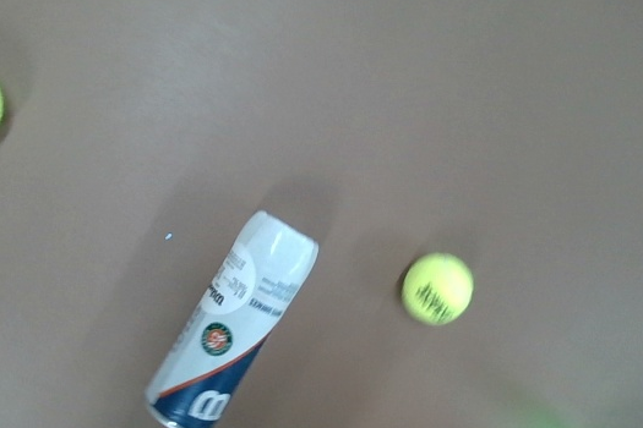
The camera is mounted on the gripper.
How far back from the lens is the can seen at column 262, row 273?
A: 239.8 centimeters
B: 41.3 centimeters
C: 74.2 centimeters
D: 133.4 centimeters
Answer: B
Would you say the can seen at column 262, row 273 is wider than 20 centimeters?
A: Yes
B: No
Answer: B
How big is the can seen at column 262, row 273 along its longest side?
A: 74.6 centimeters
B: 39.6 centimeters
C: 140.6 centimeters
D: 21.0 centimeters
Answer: D
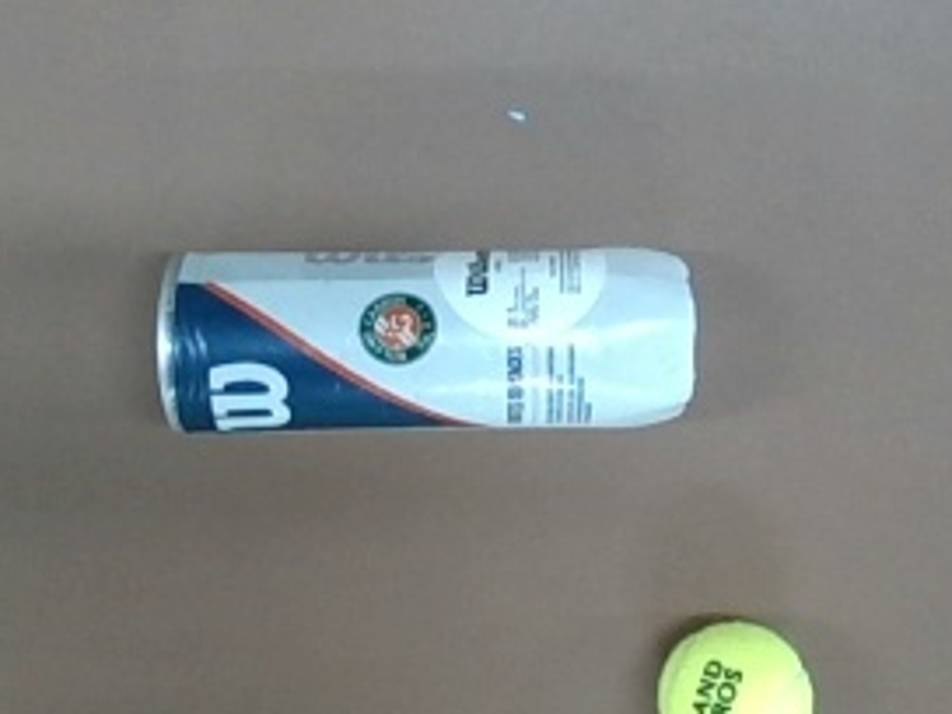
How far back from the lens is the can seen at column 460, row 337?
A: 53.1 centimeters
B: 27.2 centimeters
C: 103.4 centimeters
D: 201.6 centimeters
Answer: A
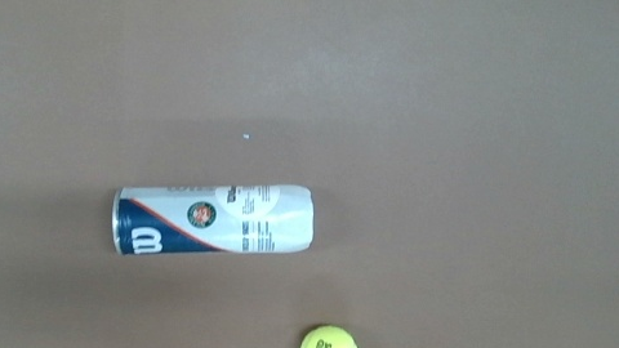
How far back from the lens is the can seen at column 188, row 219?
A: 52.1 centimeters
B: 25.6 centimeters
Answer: A
